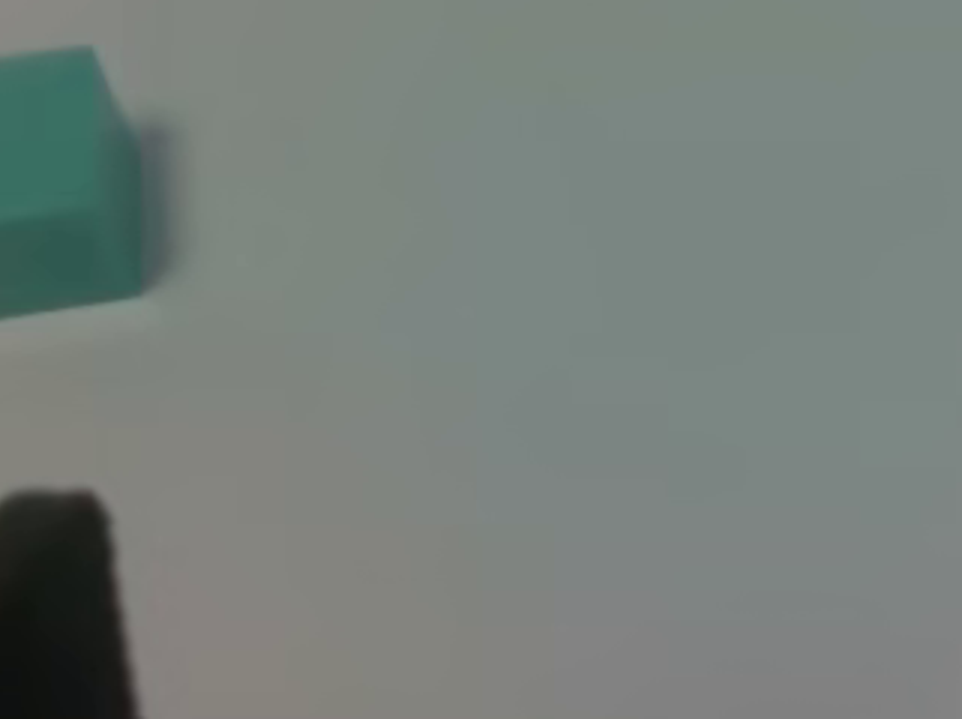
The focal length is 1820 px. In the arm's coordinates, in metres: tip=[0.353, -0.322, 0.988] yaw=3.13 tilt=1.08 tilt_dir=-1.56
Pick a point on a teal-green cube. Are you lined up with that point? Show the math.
Teal-green cube: at (13, 151)
Going straight down, the gripper lands: below the picture
Gap right in the picture ≈ -0.139 m
Gap up in the picture ≈ 0.180 m
Picture right, in the arm's axes = (cos(yaw), sin(yaw)) = (cos(3.13), sin(3.13)) = (-1.000, 0.012)
Picture up, in the arm's axes = (-sin(yaw), cos(yaw)) = (-0.012, -1.000)
Move = gap right · picture right + gap up · picture up = -0.139 · (-1.000, 0.012) + 0.180 · (-0.012, -1.000) = (0.137, -0.182) m
Target = tip + move = (0.353, -0.322) + (0.137, -0.182) = (0.490, -0.504) m
Distance to move = √(0.137² + (-0.182)²) = 0.228 m
Lined up (within 0.02 m)? 0.228 ≥ 0.02, so no
